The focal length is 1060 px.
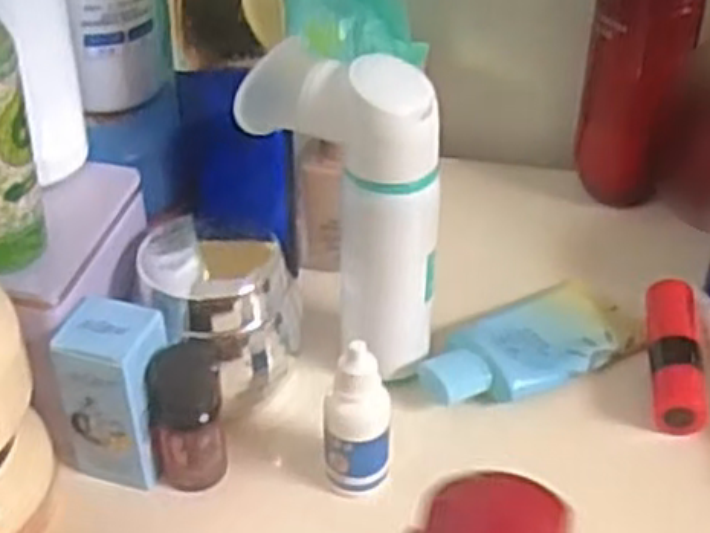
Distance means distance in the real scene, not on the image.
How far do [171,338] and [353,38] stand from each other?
19.5cm

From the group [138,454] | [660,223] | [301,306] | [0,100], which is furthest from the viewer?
[660,223]

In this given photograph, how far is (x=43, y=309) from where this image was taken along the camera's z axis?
38.4 cm

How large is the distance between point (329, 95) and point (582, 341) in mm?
165

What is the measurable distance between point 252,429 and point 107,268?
0.09 m

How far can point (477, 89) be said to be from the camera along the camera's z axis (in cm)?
58.8

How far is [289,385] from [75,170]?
0.417 ft

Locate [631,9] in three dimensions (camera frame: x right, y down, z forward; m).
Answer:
(0.130, -0.120, 0.502)

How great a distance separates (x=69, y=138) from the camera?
17.14 inches

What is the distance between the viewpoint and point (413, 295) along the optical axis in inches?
17.31

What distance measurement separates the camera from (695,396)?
1.427 feet

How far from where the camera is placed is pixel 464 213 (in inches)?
23.28

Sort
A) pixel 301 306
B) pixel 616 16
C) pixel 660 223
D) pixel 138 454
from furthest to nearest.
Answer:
pixel 660 223 → pixel 616 16 → pixel 301 306 → pixel 138 454

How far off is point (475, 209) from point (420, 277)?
16.5 cm

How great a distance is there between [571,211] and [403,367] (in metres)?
0.18

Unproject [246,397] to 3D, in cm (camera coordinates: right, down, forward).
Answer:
(-4.4, 5.4, 43.3)

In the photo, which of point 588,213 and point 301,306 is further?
point 588,213

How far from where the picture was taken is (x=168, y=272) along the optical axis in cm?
49.6

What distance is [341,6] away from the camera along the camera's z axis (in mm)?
517

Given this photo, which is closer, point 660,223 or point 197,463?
point 197,463

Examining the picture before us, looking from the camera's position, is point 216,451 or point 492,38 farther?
point 492,38

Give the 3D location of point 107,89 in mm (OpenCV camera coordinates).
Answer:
(-108, -77, 468)

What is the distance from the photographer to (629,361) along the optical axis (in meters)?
0.47
